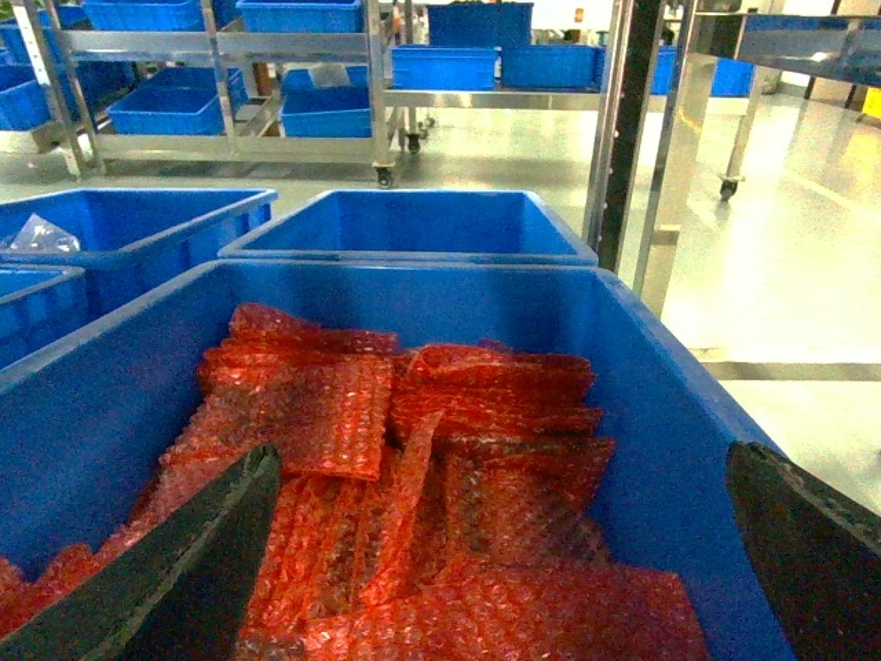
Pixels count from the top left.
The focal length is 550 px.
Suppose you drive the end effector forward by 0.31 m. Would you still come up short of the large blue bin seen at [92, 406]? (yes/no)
No
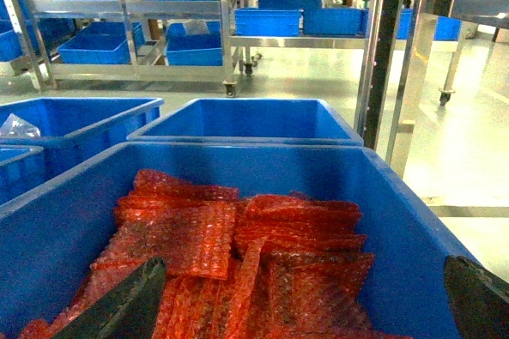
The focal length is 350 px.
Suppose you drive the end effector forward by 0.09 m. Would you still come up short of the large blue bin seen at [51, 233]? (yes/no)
Yes
